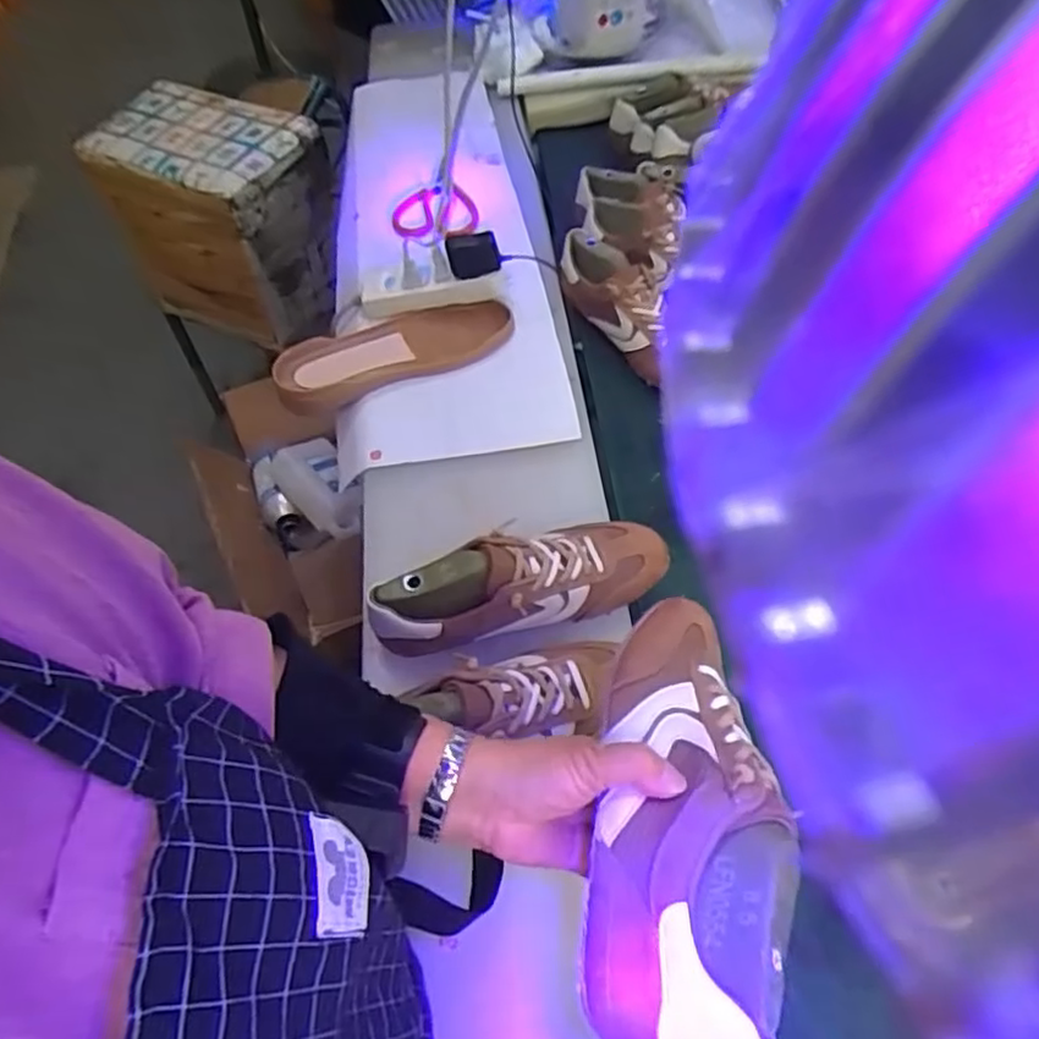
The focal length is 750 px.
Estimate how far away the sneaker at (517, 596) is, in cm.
64.6
